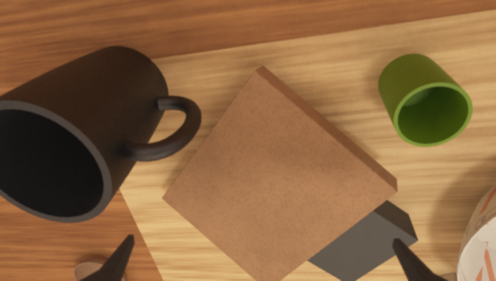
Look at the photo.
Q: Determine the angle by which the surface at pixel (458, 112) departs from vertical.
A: About 0°
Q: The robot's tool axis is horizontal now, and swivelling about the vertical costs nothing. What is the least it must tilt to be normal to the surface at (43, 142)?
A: About 2°
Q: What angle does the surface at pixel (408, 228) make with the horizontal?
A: About 90°
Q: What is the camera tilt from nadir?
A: About 33°
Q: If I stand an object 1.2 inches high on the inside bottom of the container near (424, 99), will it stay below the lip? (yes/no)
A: Yes
